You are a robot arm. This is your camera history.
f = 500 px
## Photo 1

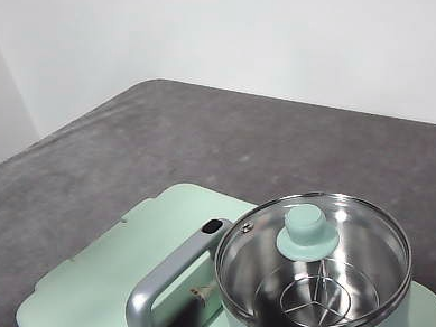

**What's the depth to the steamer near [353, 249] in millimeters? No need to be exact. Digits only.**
428

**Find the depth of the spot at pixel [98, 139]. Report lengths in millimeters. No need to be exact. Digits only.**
967

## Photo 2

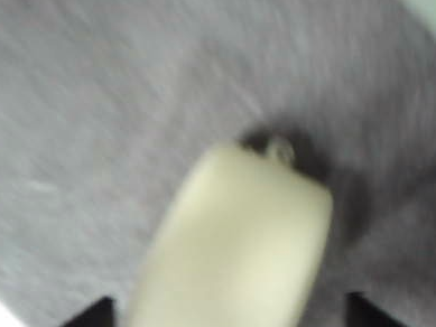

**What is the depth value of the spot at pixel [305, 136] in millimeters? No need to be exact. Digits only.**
128

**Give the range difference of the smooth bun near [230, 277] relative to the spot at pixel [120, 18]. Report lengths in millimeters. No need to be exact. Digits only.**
-34

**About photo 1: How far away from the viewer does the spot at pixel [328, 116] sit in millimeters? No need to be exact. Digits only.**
883

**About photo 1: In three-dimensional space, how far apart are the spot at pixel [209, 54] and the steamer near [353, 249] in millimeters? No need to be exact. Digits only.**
691

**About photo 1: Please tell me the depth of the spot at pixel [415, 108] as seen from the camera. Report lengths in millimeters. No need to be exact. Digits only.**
816

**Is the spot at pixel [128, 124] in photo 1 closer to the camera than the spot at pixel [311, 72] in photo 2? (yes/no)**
No.

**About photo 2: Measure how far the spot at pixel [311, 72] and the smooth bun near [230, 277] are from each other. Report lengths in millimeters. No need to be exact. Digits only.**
55

